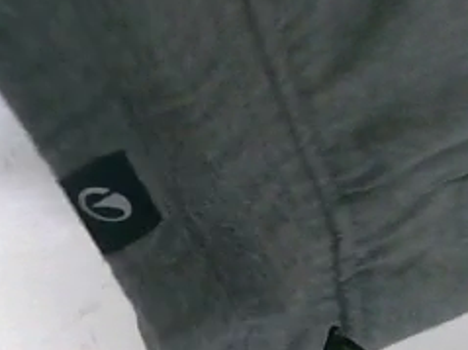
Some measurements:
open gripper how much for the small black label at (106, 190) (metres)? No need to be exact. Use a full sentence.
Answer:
A gripper closing on the small black label at (106, 190) needs an opening of about 0.02 m.
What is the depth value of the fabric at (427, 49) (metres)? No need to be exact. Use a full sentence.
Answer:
From the lens, the fabric at (427, 49) is about 0.21 m away.
